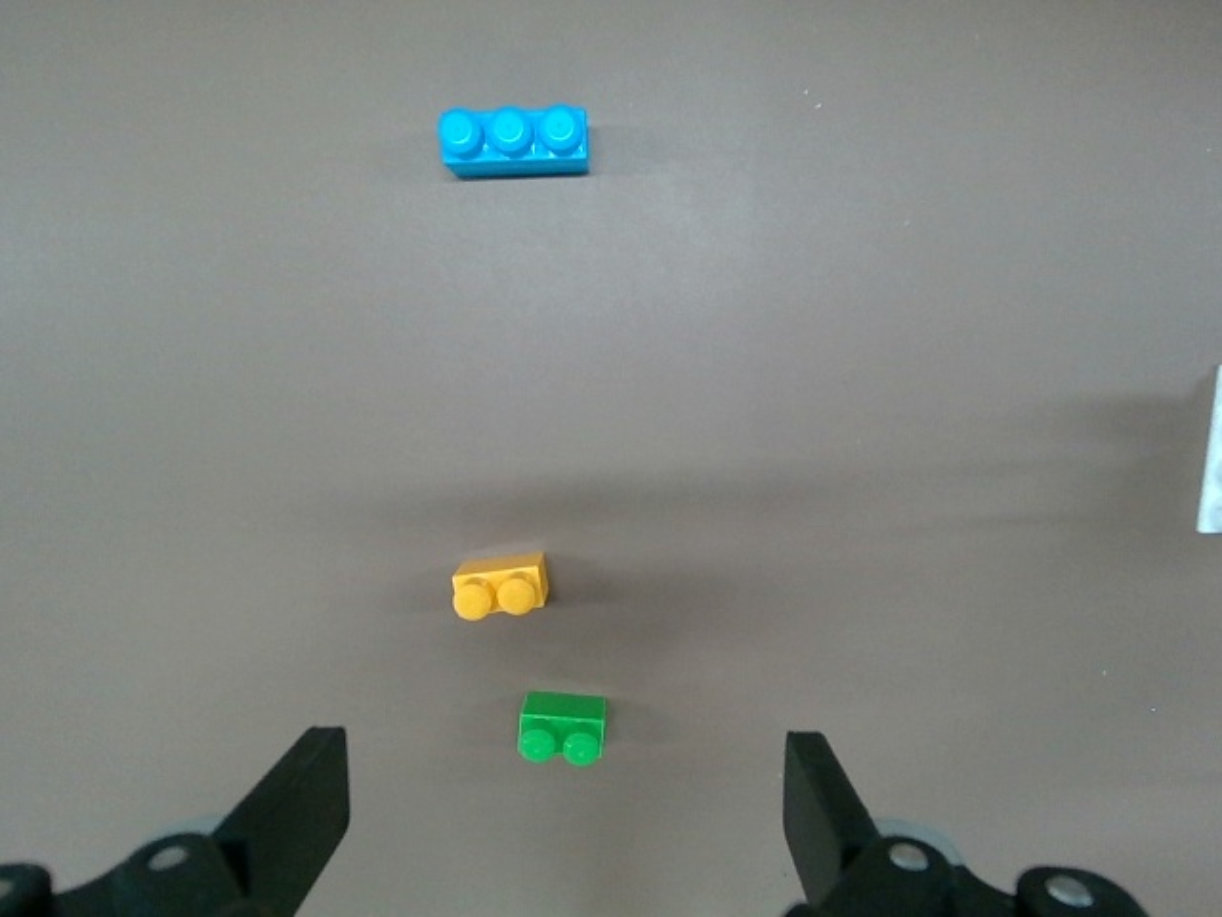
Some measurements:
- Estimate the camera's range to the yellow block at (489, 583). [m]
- 0.524 metres
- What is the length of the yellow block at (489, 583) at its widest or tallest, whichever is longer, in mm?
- 64 millimetres
